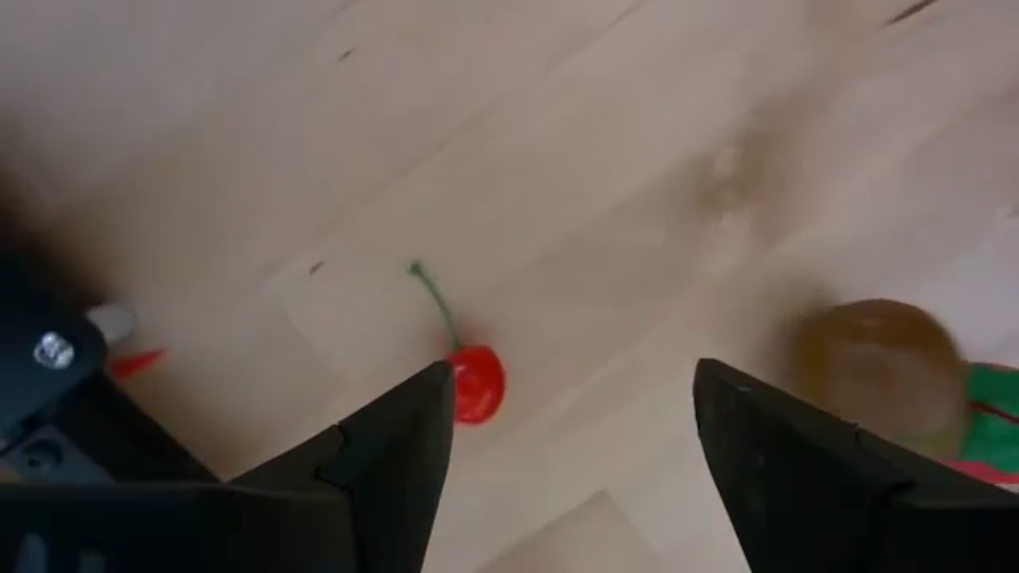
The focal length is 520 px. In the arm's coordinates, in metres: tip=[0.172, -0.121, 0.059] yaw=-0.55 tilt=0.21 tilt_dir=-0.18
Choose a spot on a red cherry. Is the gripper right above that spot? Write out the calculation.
Red cherry: pixel (480, 374)
Where the gripper would land: (506, 295)
Offset right in the image ≈ -0.010 m
Offset up in the image ≈ -0.024 m
Image right, in the arm's axes = (cos(yaw), sin(yaw)) = (cos(-0.55), sin(-0.55)) = (0.853, -0.523)
Image up, in the arm's axes = (-sin(yaw), cos(yaw)) = (0.523, 0.853)
Move = offset right × image right + offset up × image up = -0.010 × (0.853, -0.523) + (-0.024) × (0.523, 0.853) = (-0.021, -0.015) m
New position = tip + move = (0.172, -0.121) + (-0.021, -0.015) = (0.151, -0.136) m
Distance to move = √((-0.021)² + (-0.015)²) = 0.026 m
Lined up (within 0.02 m)? 0.026 ≥ 0.02, so no
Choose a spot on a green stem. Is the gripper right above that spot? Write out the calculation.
Green stem: pixel (416, 271)
Where the gripper would land: (506, 295)
Offset right in the image ≈ -0.029 m
Offset up in the image ≈ 0.009 m
Image right, in the arm's axes = (cos(yaw), sin(yaw)) = (cos(-0.55), sin(-0.55)) = (0.853, -0.523)
Image up, in the arm's axes = (-sin(yaw), cos(yaw)) = (0.523, 0.853)
Move = offset right × image right + offset up × image up = -0.029 × (0.853, -0.523) + 0.009 × (0.523, 0.853) = (-0.020, 0.023) m
New position = tip + move = (0.172, -0.121) + (-0.020, 0.023) = (0.152, -0.098) m
Distance to move = √((-0.020)² + 0.023²) = 0.030 m
Lined up (within 0.02 m)? 0.030 ≥ 0.02, so no
